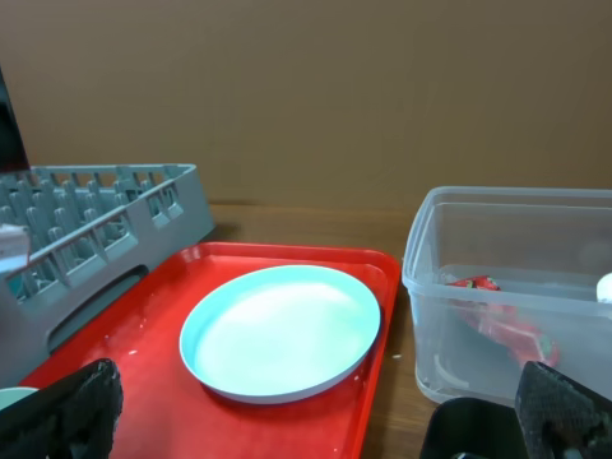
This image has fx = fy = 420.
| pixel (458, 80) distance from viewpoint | 0.516 m. |
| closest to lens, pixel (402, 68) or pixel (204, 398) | Pixel (204, 398). |
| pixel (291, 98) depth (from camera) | 0.610 m. |
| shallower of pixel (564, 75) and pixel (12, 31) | Pixel (564, 75). |
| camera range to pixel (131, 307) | 0.465 m. |
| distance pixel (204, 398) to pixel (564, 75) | 0.515 m. |
